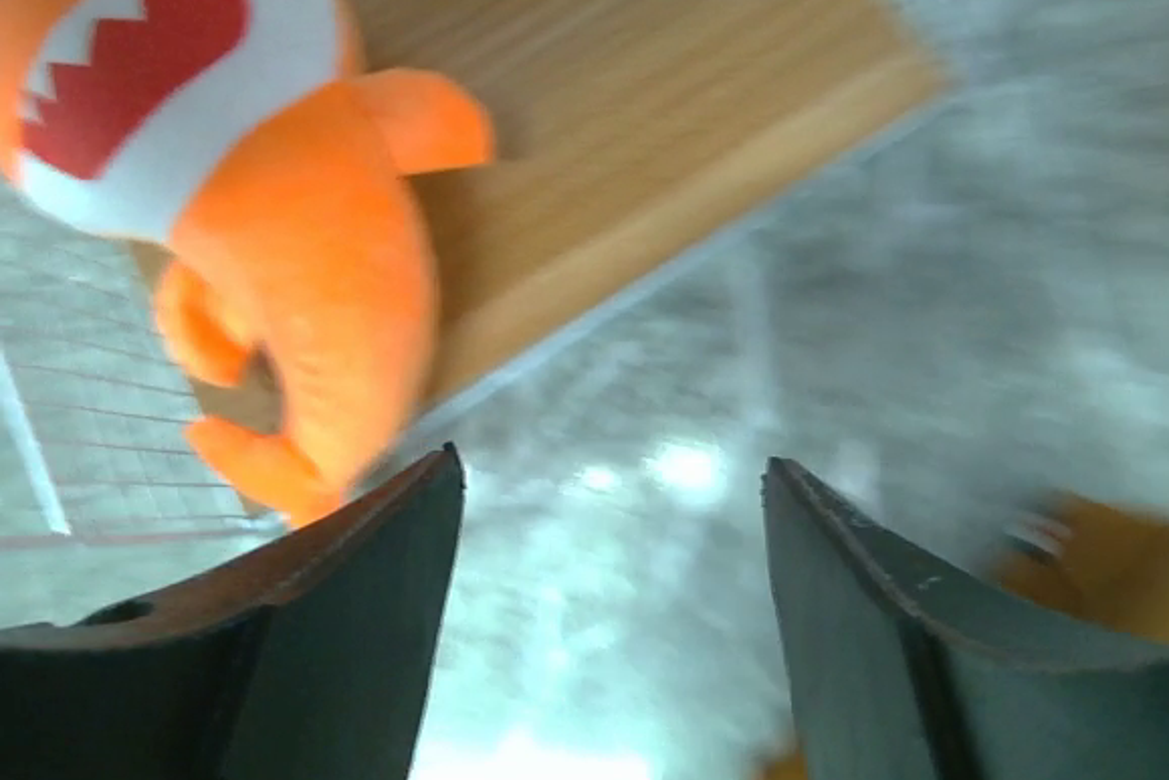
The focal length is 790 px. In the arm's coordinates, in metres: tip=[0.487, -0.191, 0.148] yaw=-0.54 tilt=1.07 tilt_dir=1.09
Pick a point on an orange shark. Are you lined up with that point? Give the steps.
Orange shark: at (190, 106)
Spot straight below the gripper: (665, 497)
Gap right in the picture: about -0.122 m
Gap up in the picture: about 0.099 m
Picture right, in the arm's axes = (cos(yaw), sin(yaw)) = (cos(-0.54), sin(-0.54)) = (0.858, -0.514)
Picture up, in the arm's axes = (-sin(yaw), cos(yaw)) = (0.514, 0.858)
Move = gap right * picture right + gap up * picture up = -0.122 * (0.858, -0.514) + 0.099 * (0.514, 0.858) = (-0.054, 0.148) m
New position = tip + move = (0.487, -0.191) + (-0.054, 0.148) = (0.433, -0.043) m
Length of the move = sqrt((-0.054)^2 + 0.148^2) = 0.158 m
Lined up (within 0.02 m)? 0.158 >= 0.02, so no
